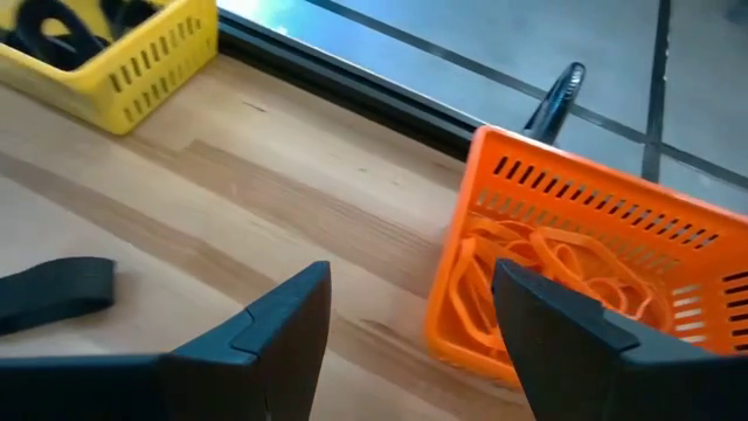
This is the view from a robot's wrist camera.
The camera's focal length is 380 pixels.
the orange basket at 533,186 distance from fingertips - 0.123 metres
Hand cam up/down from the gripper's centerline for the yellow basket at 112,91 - up
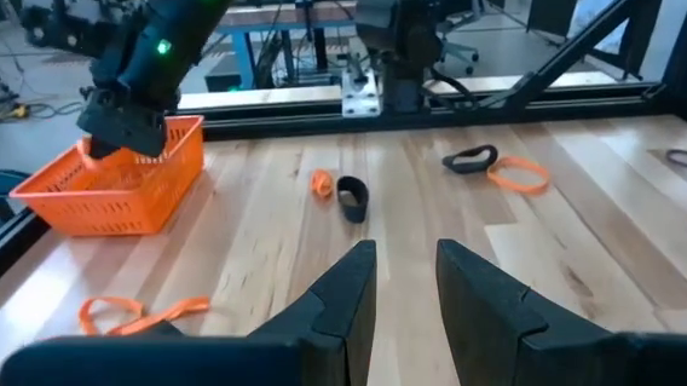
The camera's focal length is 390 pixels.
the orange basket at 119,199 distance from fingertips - 0.310 metres
